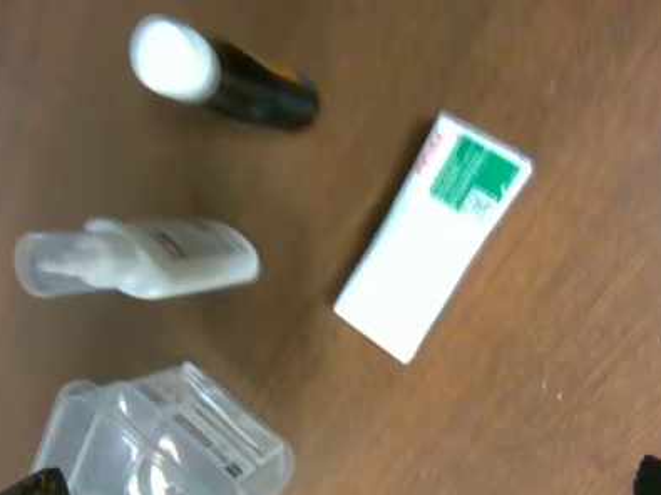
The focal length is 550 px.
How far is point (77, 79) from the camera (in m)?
0.41
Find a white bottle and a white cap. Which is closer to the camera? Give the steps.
White bottle: at (159, 258), depth ≈ 28.0 cm
White cap: at (174, 57), depth ≈ 23.1 cm
Depths: 23.1 < 28.0
Closer: white cap
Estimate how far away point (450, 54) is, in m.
0.29
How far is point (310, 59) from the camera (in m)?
0.32
